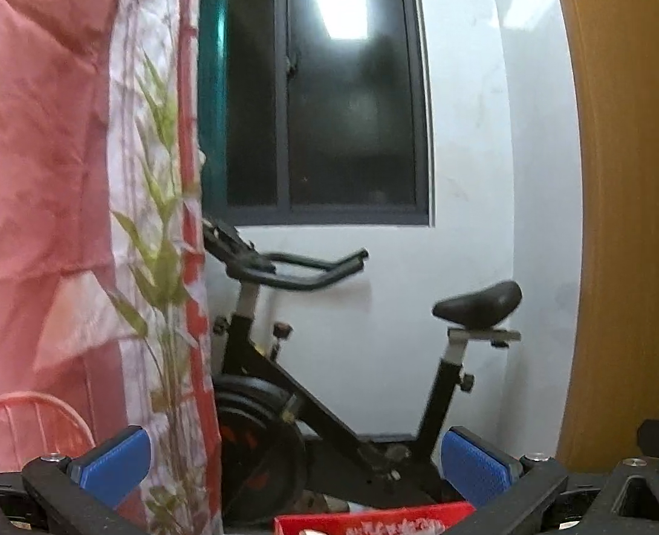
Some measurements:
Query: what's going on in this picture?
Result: two gripper jaws with blue pads are in front of a room corner with an exercise bike under a dark window, a pink plant-print curtain on the left and a brown panel on the right.
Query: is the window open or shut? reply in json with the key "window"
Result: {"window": "shut"}
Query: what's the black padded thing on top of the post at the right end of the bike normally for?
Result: sitting on while pedalling
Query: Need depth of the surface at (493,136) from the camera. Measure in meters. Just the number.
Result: 1.40
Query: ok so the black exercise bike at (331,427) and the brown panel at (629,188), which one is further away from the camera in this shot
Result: black exercise bike
